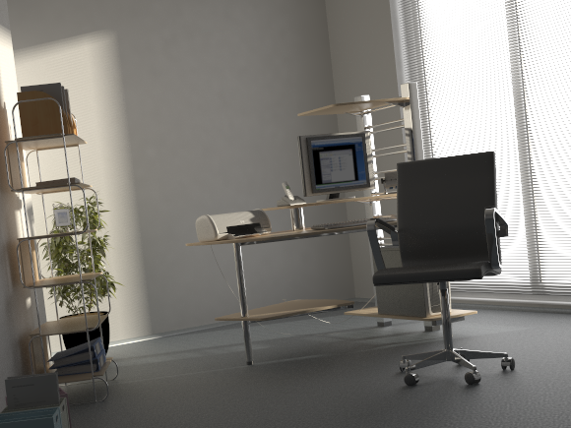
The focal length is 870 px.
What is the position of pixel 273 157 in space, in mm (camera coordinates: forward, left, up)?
(7227, 105, 458)

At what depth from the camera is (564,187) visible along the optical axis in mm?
5809

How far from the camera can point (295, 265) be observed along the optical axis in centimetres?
730

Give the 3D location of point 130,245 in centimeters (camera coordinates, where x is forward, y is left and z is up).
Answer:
(649, 116, -23)

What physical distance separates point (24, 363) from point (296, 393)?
1.46 metres

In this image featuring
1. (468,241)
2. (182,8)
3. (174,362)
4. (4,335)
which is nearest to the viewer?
(4,335)

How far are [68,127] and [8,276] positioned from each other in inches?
34.4

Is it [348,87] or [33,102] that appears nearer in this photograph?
[33,102]

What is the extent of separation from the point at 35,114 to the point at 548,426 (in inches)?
114

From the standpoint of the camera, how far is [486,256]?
14.3 ft

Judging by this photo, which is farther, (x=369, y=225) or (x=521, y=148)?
(x=521, y=148)

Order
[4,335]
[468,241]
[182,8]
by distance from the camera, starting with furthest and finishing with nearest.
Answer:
1. [182,8]
2. [468,241]
3. [4,335]

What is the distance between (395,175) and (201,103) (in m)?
1.96

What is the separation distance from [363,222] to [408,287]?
599 millimetres

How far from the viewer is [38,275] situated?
5216 millimetres

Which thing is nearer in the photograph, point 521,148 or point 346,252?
point 521,148

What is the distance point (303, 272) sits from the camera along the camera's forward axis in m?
7.33

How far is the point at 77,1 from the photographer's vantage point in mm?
6366

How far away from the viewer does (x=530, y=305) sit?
19.8 feet

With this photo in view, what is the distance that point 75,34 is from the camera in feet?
20.8

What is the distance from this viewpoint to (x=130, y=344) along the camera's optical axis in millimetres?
6310

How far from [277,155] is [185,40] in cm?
119

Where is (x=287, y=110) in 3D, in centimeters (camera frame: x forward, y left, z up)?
(733, -1, 85)
